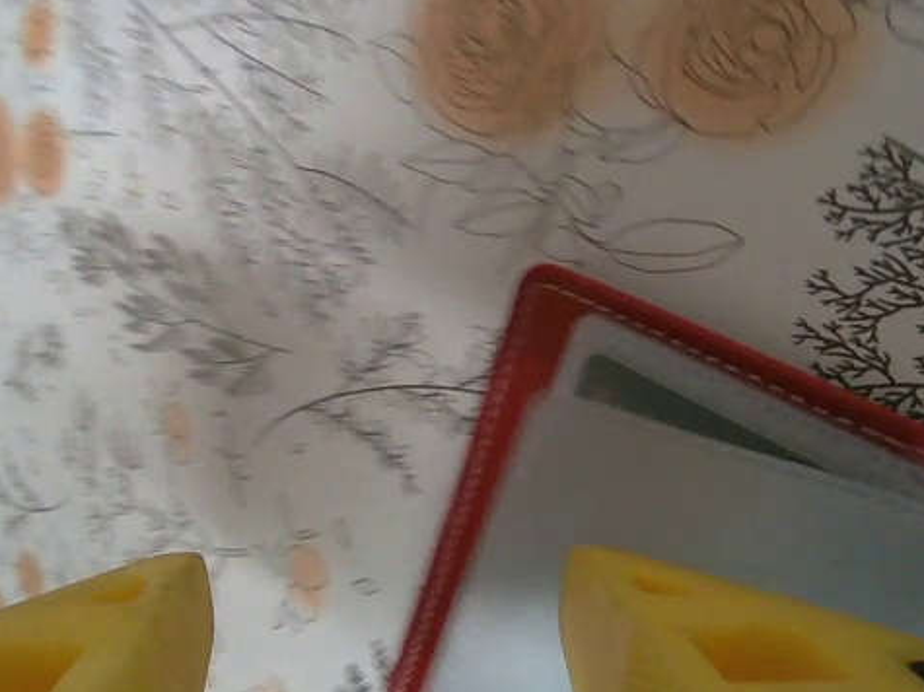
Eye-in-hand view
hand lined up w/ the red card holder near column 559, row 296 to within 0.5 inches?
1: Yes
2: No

2: No

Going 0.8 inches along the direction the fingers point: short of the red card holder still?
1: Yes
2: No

1: Yes

